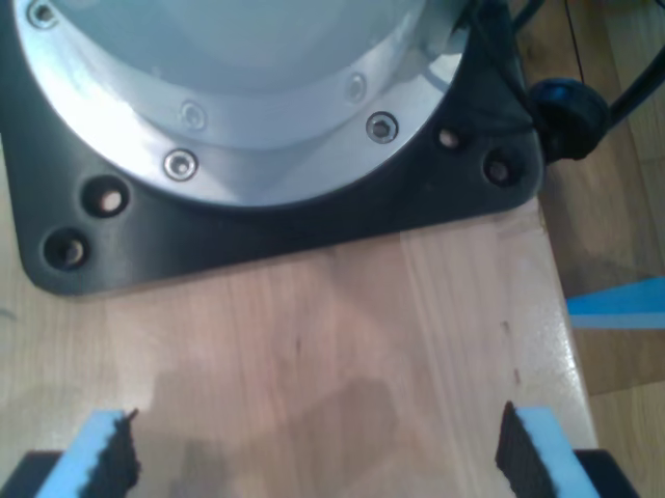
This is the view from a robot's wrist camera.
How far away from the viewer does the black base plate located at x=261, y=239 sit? 0.161 m
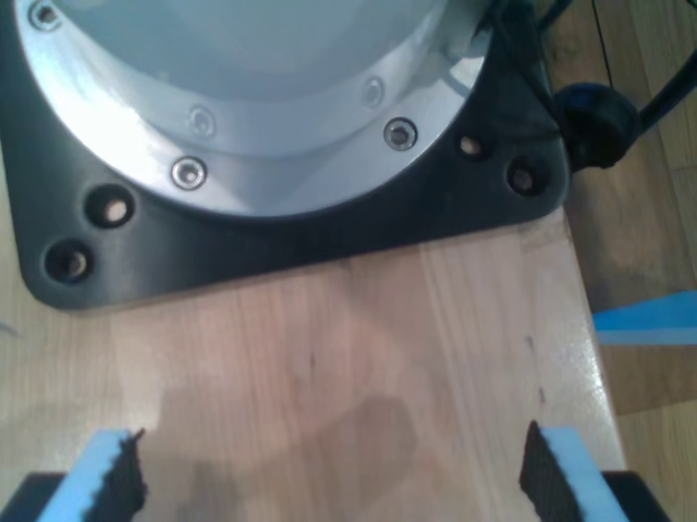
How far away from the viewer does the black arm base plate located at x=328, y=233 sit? 0.162 m
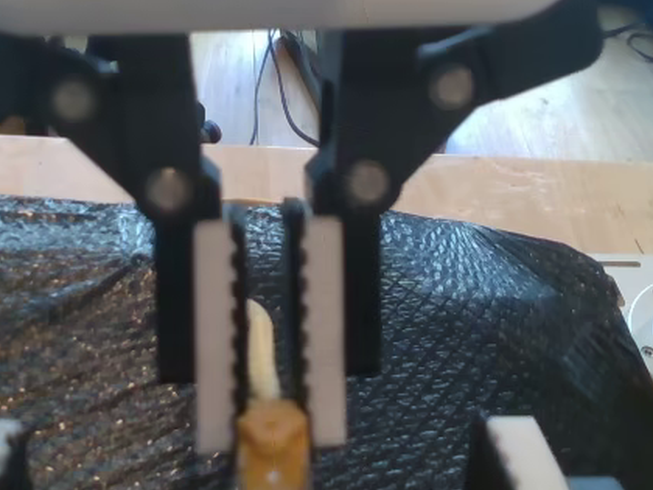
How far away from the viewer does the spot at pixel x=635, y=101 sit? 2.285 m
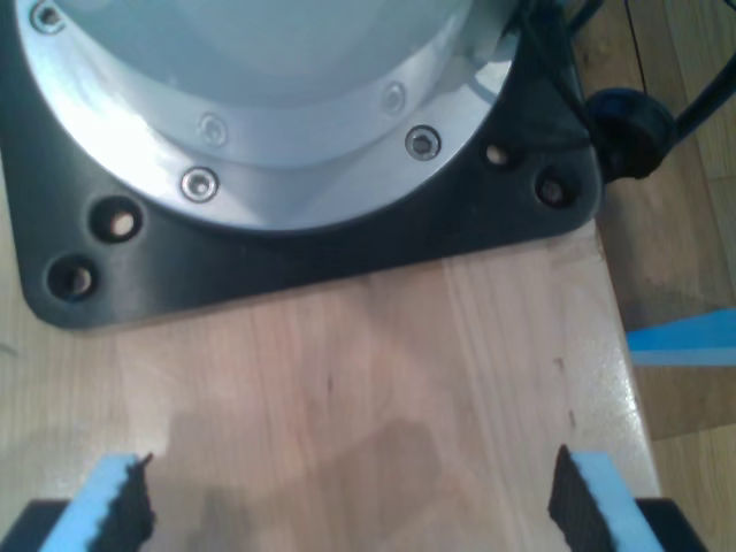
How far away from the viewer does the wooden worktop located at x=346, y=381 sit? 0.180 m
